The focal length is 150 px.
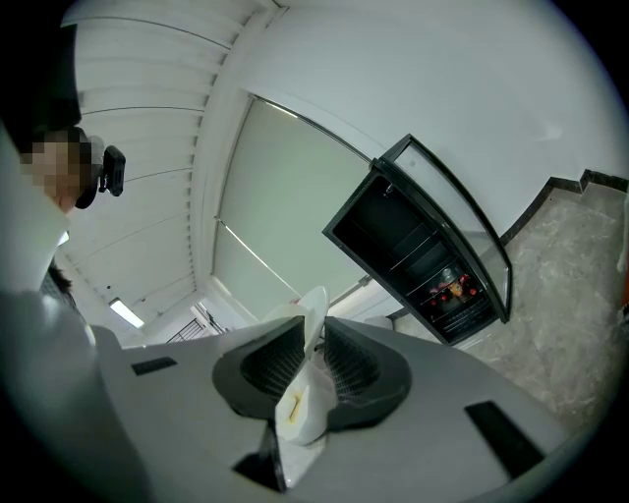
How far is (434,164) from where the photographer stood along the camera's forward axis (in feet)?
1.720

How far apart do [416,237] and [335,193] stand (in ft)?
2.335

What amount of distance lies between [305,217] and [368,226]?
2.318 ft

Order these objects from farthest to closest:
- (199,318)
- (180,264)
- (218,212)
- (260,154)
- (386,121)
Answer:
(199,318) > (180,264) > (218,212) > (260,154) > (386,121)

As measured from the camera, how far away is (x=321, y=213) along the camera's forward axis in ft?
4.294

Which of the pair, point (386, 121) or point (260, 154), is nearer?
point (386, 121)

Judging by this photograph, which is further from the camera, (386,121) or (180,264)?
(180,264)

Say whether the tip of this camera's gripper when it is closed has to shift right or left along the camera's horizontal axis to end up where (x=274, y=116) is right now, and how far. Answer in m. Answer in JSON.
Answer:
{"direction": "left", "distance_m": 0.349}

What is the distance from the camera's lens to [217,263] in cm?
256.5

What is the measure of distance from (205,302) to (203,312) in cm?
58.3

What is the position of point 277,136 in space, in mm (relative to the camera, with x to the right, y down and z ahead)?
(-328, -1008, 1152)

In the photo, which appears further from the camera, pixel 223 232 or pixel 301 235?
pixel 223 232

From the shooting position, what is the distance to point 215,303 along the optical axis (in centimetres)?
318.1

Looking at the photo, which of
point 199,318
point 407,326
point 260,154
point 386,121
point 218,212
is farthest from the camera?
point 199,318

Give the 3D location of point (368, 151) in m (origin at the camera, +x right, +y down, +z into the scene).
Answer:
(0.328, -0.576, 0.783)

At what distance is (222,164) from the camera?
4.808 feet

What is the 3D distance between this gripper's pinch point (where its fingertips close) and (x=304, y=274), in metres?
1.636

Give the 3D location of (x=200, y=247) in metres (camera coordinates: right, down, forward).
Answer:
(-1.942, 0.003, 2.211)

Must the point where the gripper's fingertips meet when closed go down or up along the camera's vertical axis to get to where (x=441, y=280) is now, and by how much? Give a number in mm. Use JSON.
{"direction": "down", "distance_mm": 138}

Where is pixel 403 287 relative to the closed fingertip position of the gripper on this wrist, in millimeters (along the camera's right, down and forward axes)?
(451, 148, 555)

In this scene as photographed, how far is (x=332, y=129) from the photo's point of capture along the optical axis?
0.799 meters

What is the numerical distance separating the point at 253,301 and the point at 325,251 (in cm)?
189.9

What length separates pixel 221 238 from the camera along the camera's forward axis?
2.158 m

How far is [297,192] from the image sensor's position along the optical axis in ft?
4.318

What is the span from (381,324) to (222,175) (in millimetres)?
2319

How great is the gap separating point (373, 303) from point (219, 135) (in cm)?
225.0

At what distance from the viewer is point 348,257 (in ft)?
4.561
